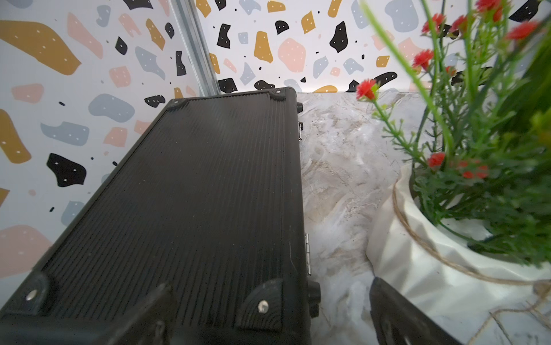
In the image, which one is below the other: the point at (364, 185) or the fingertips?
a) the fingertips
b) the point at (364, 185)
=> a
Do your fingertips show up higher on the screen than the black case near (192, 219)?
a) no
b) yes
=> a
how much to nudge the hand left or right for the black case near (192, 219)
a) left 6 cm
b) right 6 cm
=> a
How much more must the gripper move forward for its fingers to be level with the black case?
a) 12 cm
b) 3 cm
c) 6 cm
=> c
